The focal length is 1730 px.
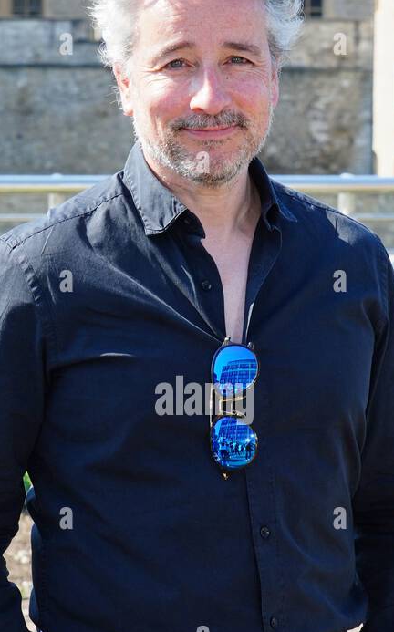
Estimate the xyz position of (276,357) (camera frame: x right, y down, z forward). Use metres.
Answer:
(0.09, 0.05, 2.02)

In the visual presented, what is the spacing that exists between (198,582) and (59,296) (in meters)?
0.36

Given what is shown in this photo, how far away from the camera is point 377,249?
220 cm

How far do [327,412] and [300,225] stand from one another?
24 centimetres

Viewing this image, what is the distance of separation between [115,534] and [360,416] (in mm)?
350

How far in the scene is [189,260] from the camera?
6.67ft

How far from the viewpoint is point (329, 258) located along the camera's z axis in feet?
6.96

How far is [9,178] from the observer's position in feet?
23.9

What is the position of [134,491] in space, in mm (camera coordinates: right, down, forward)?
(-72, 201, 1982)

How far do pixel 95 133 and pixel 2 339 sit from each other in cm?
3968

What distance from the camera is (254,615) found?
78.2 inches

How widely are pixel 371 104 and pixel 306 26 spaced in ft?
7.88

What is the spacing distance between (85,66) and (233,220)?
1558 inches

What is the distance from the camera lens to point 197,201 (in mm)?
2064

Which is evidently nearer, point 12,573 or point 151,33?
point 151,33

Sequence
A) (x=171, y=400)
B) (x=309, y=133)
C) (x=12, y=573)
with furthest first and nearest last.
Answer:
(x=309, y=133), (x=12, y=573), (x=171, y=400)

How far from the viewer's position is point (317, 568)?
6.69ft

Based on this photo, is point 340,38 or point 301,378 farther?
point 340,38

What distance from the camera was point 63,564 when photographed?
2030mm

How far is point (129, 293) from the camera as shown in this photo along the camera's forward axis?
1982 millimetres

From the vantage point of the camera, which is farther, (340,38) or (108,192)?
(340,38)

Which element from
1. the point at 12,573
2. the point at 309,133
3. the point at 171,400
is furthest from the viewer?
the point at 309,133

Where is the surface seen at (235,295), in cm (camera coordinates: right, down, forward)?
(5, -2, 206)
